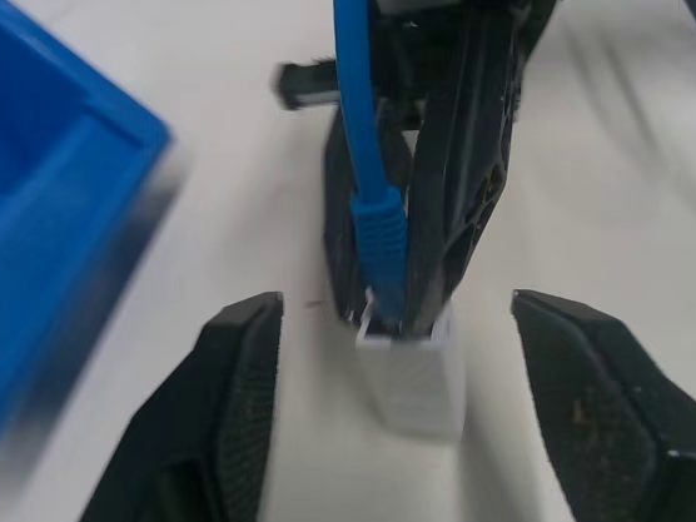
the depth at the white coupler at pixel (411, 372)? Roughly is fine. Tell me briefly.
The camera is 99mm from the white coupler at pixel (411, 372).
Estimate, in the real 3D scene, the distance from the point at (447, 455) to the white coupler at pixel (411, 372). Roughly is fine. Tell me briefly.
The distance is about 35mm.
depth of the point at (409, 292)
Roughly is fine. Tell me briefly.
I'd say 86mm.
Compute the depth of the point at (326, 402) in camera coordinates. Roughly is fine. Tell me briefly.
It's roughly 130mm from the lens.
Need depth of the point at (55, 168) from the camera. Roughly is fine. Tell me briefly.
Approximately 146mm.
So how far away from us is the point at (426, 328) in this picture? Roughly is fine. Tell me briefly.
The depth is 89mm.
Distance of the point at (0, 232) from the lens? Roughly is fine. Tell me briefly.
I'd estimate 129mm.
From where this photo was taken, how far away is the point at (447, 455)? Roughly is fine. Tell me briefly.
That's 120mm.
